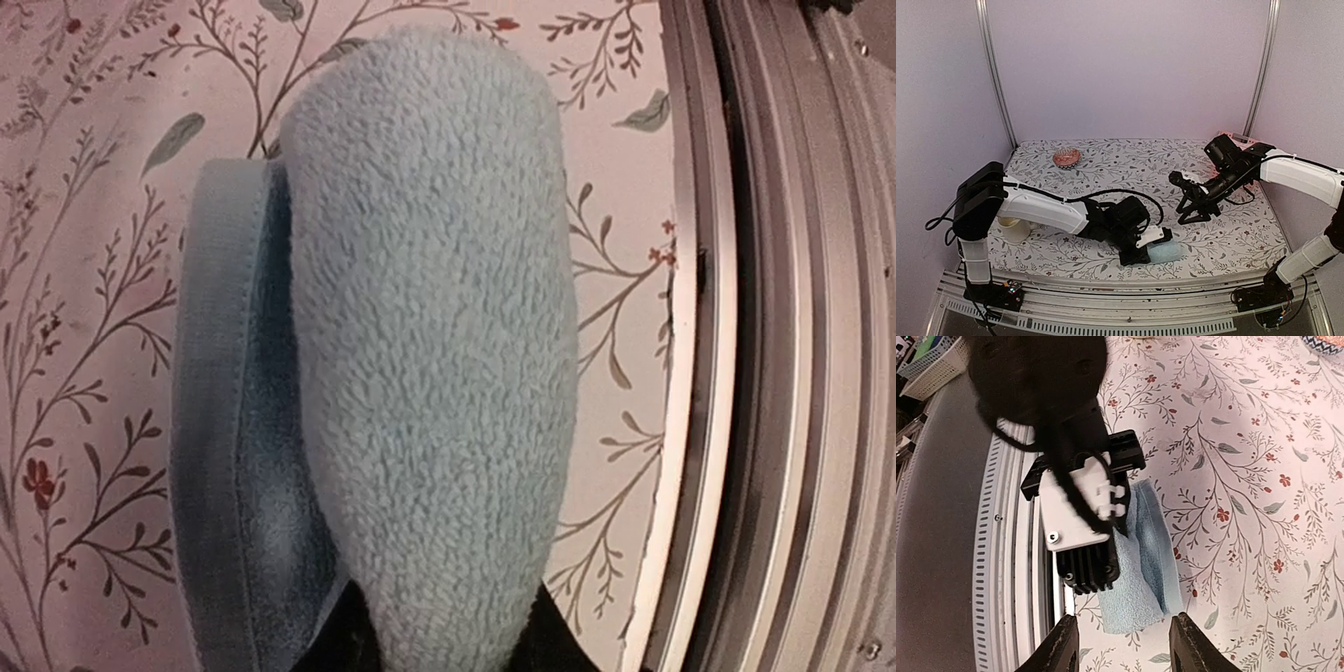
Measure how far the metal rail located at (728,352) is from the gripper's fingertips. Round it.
0.12 metres
